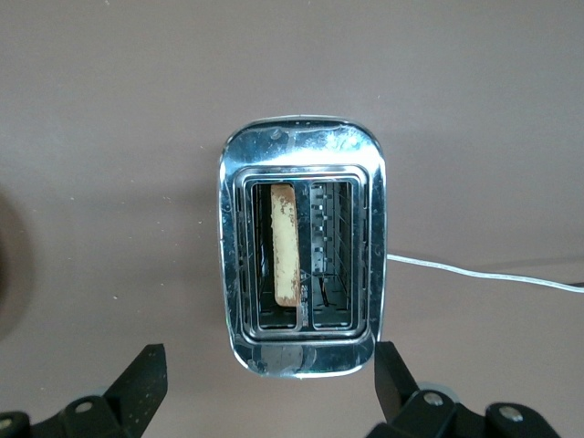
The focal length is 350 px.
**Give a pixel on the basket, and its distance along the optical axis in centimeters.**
I can't spot any basket.

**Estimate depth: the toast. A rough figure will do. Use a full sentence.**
The picture puts the toast at a depth of 31 cm.

